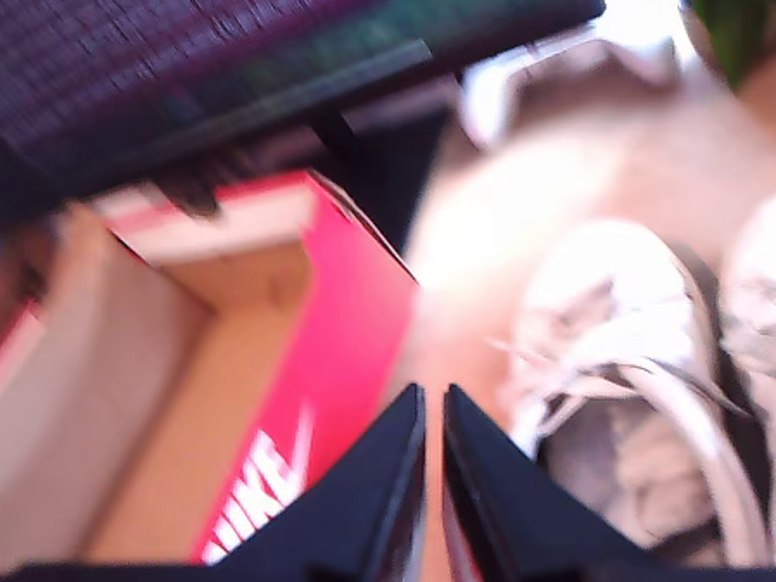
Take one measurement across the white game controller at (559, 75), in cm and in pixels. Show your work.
Actual span ≈ 14.9 cm
Edge pixels: (459, 111), (671, 37)
Span in pixels = √((671 − 459)² + (111 − 37)²) = 225 px
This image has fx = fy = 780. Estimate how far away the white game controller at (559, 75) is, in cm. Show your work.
Distance from the camera = focal length × actual span / span in pixels = 780 × 14.9 / 225 = 51.7 cm
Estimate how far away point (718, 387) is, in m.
0.294
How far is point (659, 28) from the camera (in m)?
0.502
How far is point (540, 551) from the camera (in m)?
0.080
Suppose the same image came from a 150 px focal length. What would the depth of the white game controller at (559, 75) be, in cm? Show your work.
Distance from the camera = focal length × actual span / span in pixels = 150 × 14.9 / 225 = 9.9 cm
